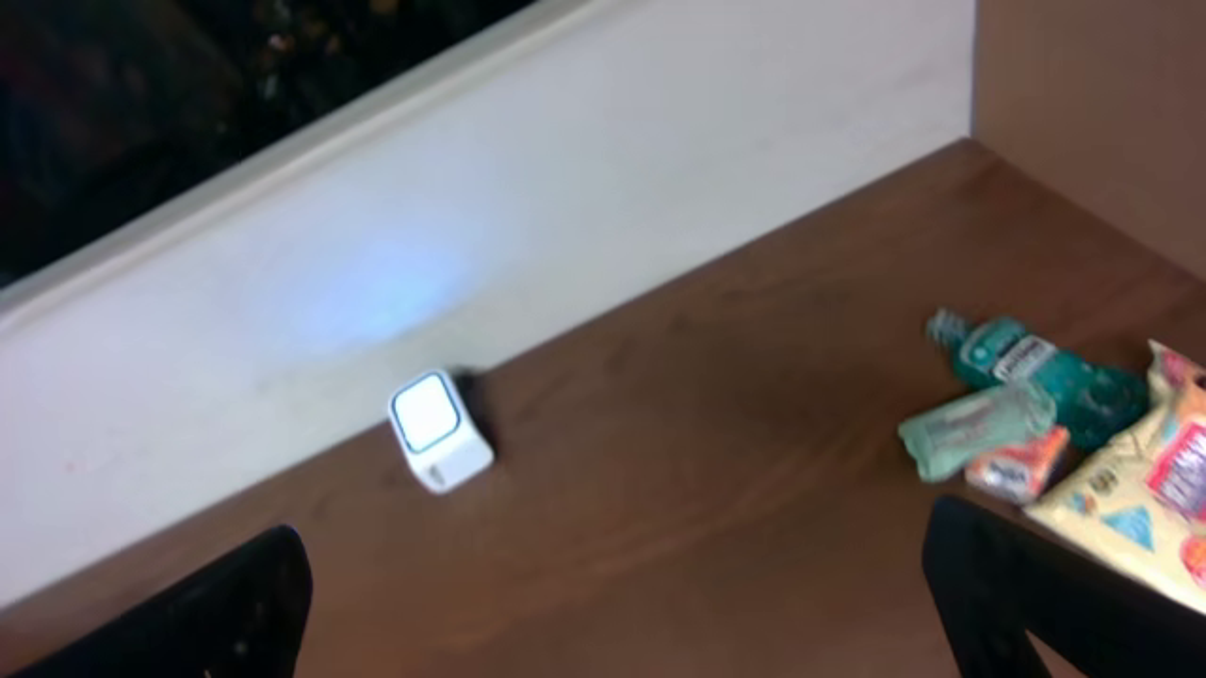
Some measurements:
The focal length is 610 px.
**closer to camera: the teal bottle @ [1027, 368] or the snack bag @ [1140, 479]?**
the snack bag

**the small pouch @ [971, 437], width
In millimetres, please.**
about 54 mm

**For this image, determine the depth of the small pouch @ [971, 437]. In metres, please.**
about 0.523 m

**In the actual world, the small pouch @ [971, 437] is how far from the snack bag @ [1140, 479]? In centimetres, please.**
about 11.3 cm

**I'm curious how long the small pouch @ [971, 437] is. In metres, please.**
about 0.126 m

